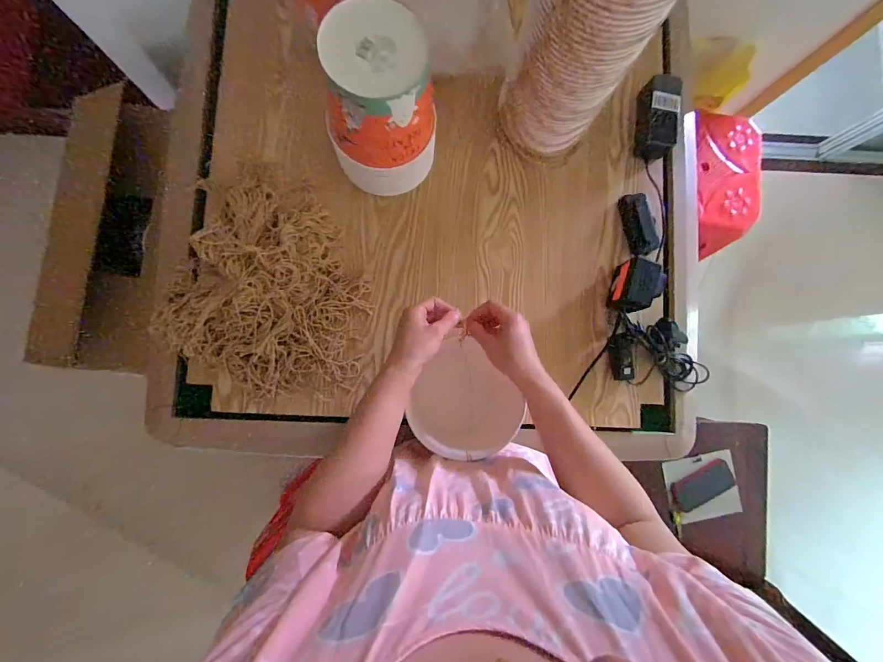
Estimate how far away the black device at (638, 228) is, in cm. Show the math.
Edges: (631, 194), (646, 255)
True size across the line of sight ≈ 11.3 cm
Size in pixels = √((646 - 631)² + (255 - 194)²) = 63 px
Focal length ≈ 380 px
Distance from the camera = focal length · true size / size in pixels = 380 · 11.3 / 63 = 68.2 cm
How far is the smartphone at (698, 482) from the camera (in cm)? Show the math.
Edges: (672, 502), (731, 469)
True size across the line of sight ≈ 17.6 cm
Size in pixels = √((731 - 672)² + (502 - 469)²) = 68 px
Distance from the camera = focal length · true size / size in pixels = 380 · 17.6 / 68 = 98.4 cm
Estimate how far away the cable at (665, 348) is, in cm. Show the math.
Edges: (607, 349), (708, 368)
True size across the line of sight ≈ 17.7 cm
Size in pixels = √((708 - 607)² + (368 - 349)²) = 103 px
Distance from the camera = focal length · true size / size in pixels = 380 · 17.7 / 103 = 65.3 cm
